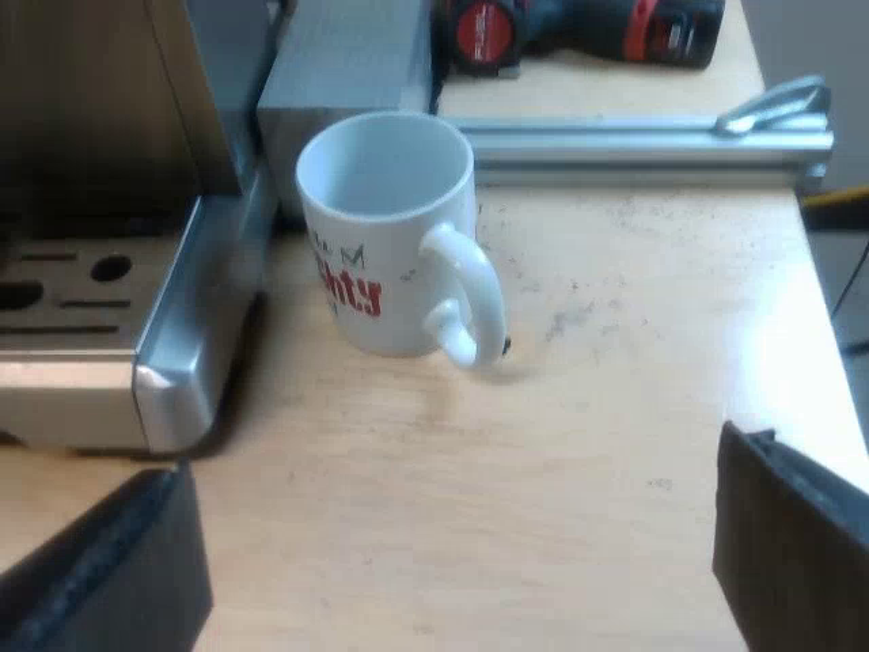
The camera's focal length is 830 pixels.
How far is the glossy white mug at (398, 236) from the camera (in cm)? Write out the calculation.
True span ≈ 12.1 cm
Endpoints: (373, 113), (423, 353)
Apparent span = √((423 - 373)² + (353 - 113)²) = 245 px
Depth = focal length · true span / apparent span = 830 · 12.1 / 245 = 41.0 cm
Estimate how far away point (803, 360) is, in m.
0.407
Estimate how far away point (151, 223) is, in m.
0.419
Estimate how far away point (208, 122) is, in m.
0.404
